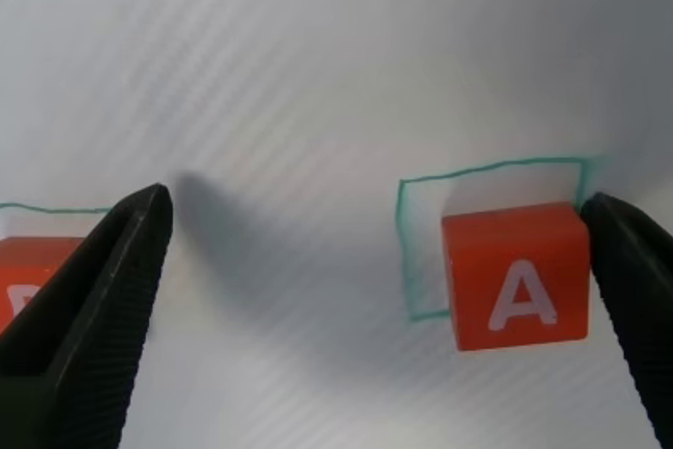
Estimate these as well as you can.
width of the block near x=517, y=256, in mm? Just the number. 30
